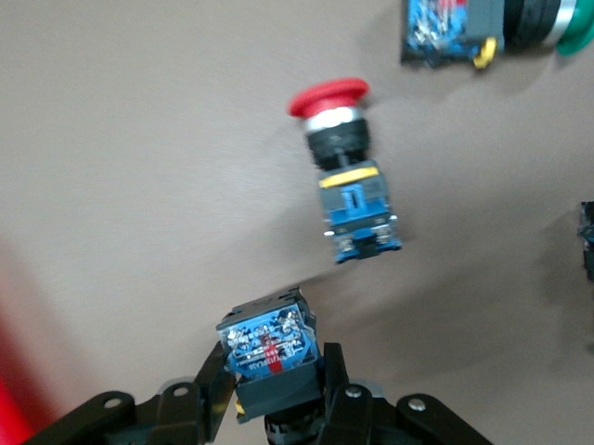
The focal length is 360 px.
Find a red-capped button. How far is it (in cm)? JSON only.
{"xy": [337, 93], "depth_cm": 15.1}
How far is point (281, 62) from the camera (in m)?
0.18
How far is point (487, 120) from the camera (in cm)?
17.8
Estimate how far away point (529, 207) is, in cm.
18.0
